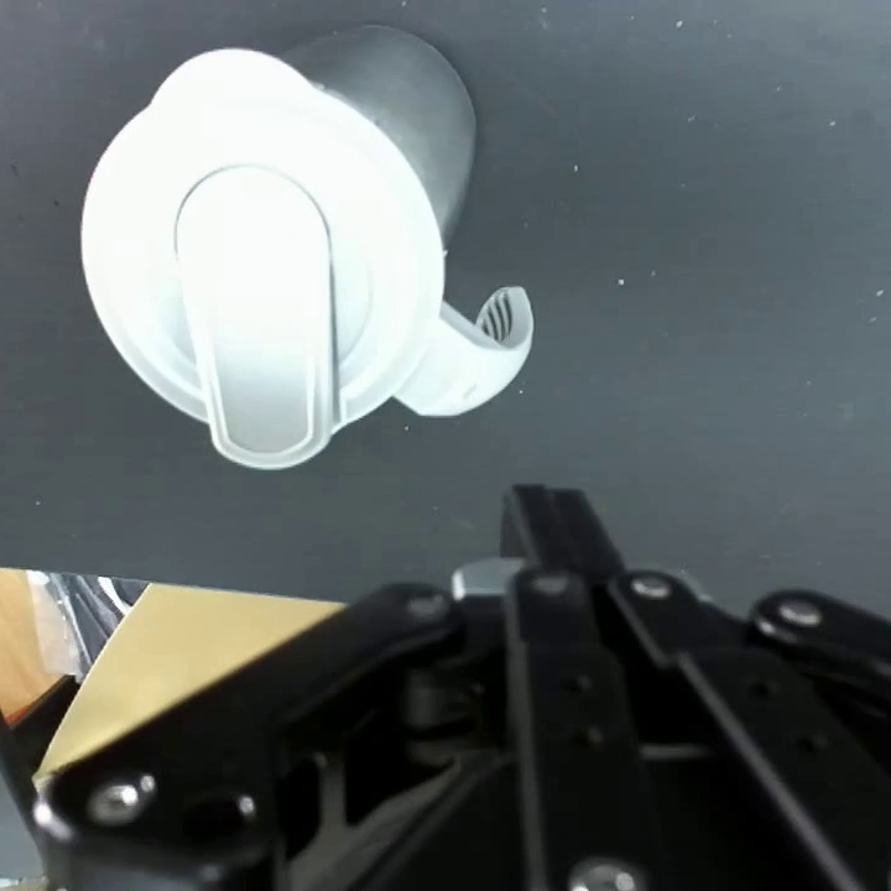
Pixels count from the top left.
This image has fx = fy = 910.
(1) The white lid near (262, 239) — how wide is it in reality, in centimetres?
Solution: 9
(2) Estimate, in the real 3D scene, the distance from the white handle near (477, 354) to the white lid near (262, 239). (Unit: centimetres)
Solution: 7
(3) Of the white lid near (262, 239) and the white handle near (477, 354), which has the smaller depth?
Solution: white lid
